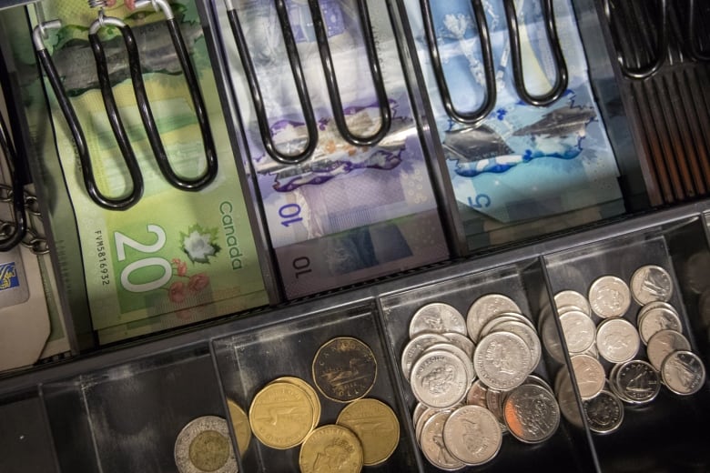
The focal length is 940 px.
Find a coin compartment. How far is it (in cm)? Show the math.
Pixel: (297, 361)
Opposite edges: (215, 356), (397, 396)
Apparent span = √((397 - 215)² + (396 - 356)²) = 186 px
Real span ≈ 7.8 cm
Depth = focal length × real span / apparent span = 940 × 7.8 / 186 = 39.4 cm
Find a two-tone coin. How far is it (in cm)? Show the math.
Pixel: (205, 447)
Opposite edges: (175, 447), (231, 447)
Apparent span = 231 - 175 = 56 px
Real span ≈ 2.3 cm
Depth = focal length × real span / apparent span = 940 × 2.3 / 56 = 38.6 cm
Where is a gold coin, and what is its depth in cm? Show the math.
Pixel: (281, 415)
Opposite edges: (277, 447), (286, 383)
Apparent span = √((286 - 277)² + (447 - 383)²) = 65 px
Real span ≈ 2.7 cm
Depth = focal length × real span / apparent span = 940 × 2.7 / 65 = 39.0 cm
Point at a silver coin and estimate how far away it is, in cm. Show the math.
Pixel: (437, 319)
Opposite edges: (410, 321), (464, 320)
Apparent span = √((464 - 410)² + (321 - 320)²) = 54 px
Real span ≈ 2.3 cm
Depth = focal length × real span / apparent span = 940 × 2.3 / 54 = 40.0 cm
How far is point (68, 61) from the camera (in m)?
0.409
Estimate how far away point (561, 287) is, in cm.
39.9
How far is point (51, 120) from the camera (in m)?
0.404
